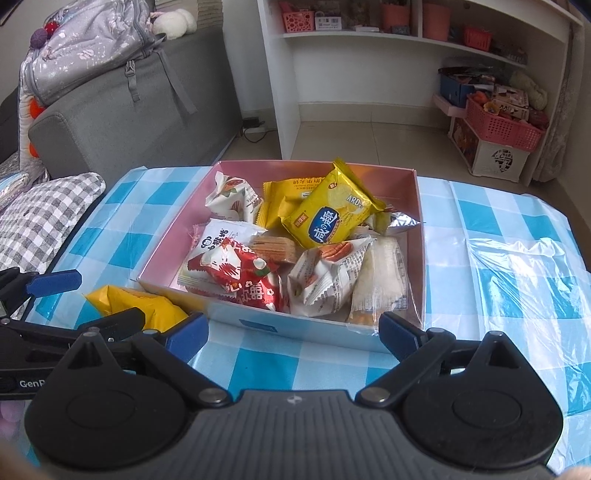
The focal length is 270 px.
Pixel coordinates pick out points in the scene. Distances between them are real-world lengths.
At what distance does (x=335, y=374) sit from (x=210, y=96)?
3.151ft

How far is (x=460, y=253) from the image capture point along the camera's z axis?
0.867 feet

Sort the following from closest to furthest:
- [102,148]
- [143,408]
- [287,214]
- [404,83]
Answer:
[143,408], [287,214], [102,148], [404,83]

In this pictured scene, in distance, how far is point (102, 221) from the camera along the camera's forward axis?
374 mm

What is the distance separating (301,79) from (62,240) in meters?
1.112

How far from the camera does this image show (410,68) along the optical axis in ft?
3.005

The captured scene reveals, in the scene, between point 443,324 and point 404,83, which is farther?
point 404,83

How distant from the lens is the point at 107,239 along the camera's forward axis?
0.347m

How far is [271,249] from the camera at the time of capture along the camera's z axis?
0.237m

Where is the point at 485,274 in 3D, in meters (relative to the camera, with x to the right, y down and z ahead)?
(0.206, 0.025, 0.242)

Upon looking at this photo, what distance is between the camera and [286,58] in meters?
0.830

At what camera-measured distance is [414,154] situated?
96.5cm

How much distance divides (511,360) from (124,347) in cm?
13.0

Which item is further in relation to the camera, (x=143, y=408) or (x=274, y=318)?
(x=274, y=318)

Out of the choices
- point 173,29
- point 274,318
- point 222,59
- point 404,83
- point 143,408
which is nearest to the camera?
point 143,408

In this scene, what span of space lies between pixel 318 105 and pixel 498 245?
110.2 cm

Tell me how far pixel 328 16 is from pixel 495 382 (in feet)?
3.622

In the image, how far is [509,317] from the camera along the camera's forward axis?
8.13 inches

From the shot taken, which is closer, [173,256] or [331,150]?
[173,256]

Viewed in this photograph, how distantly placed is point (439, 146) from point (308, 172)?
3.184 ft

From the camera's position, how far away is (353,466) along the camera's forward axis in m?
0.036

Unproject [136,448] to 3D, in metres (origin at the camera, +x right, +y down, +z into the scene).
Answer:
(-0.029, 0.036, 0.035)

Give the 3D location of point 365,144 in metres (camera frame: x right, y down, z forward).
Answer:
(0.292, -0.430, 1.028)
